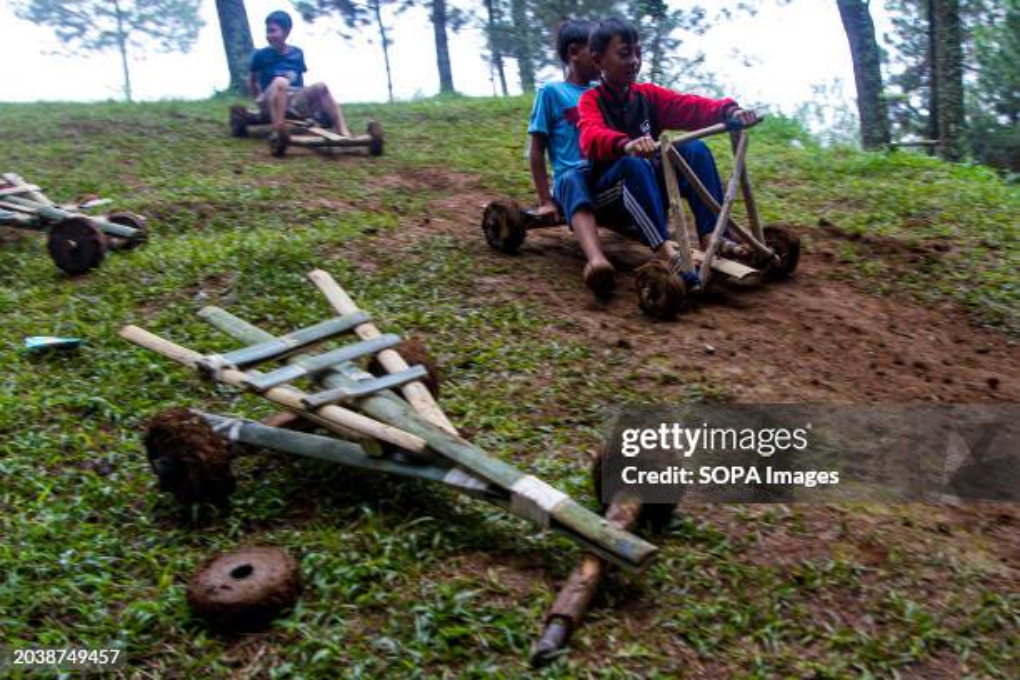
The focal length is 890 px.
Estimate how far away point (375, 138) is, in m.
9.797
